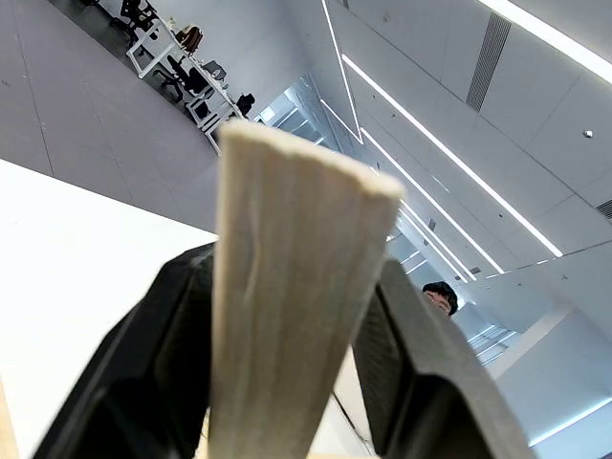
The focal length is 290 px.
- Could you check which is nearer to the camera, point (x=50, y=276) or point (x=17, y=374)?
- point (x=17, y=374)
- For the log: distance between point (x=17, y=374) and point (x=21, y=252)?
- 13.4 centimeters
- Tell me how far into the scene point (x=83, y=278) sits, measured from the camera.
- 35.2 centimeters
